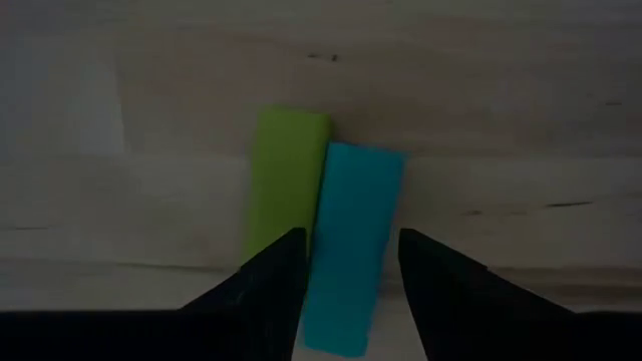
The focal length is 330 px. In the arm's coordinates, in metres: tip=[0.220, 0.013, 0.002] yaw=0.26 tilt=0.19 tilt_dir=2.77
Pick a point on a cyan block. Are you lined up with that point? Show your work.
Cyan block: at (349, 241)
Going straight down, the gripper lands at: (354, 237)
Gap right in the image ≈ -0.001 m
Gap up in the image ≈ -0.002 m
Image right, in the arm's axes = (cos(yaw), sin(yaw)) = (cos(0.26), sin(0.26)) = (0.966, 0.257)
Image up, in the arm's axes = (-sin(yaw), cos(yaw)) = (-0.257, 0.966)
Move = gap right · image right + gap up · image up = -0.001 · (0.966, 0.257) + (-0.002) · (-0.257, 0.966) = (0.000, -0.002) m
Target = tip + move = (0.220, 0.013) + (0.000, -0.002) = (0.220, 0.011) m
Length of the move = √(0.000² + (-0.002)²) = 0.002 m
Lined up (within 0.02 m)? 0.002 < 0.02, so yes
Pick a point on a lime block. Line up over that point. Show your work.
Lime block: at (281, 186)
Going straight down, the gripper lands at: (354, 237)
Gap right in the image ≈ -0.026 m
Gap up in the image ≈ 0.015 m
Image right, in the arm's axes = (cos(yaw), sin(yaw)) = (cos(0.26), sin(0.26)) = (0.966, 0.257)
Image up, in the arm's axes = (-sin(yaw), cos(yaw)) = (-0.257, 0.966)
Move = gap right · image right + gap up · image up = -0.026 · (0.966, 0.257) + 0.015 · (-0.257, 0.966) = (-0.029, 0.008) m
Target = tip + move = (0.220, 0.013) + (-0.029, 0.008) = (0.191, 0.021) m
Length of the move = √((-0.029)² + 0.008²) = 0.030 m
Lined up already (within 0.02 m)? 0.030 ≥ 0.02, so no
